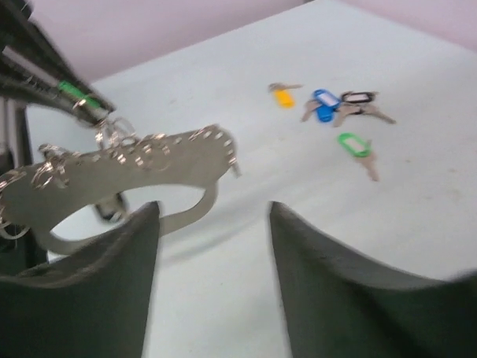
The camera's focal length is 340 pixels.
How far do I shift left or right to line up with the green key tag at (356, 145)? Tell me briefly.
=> 18.0 centimetres right.
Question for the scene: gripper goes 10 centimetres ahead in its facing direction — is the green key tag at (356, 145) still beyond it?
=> yes
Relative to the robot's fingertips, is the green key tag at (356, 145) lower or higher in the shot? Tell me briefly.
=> In the shot, the green key tag at (356, 145) appears higher than the robot's fingertips.
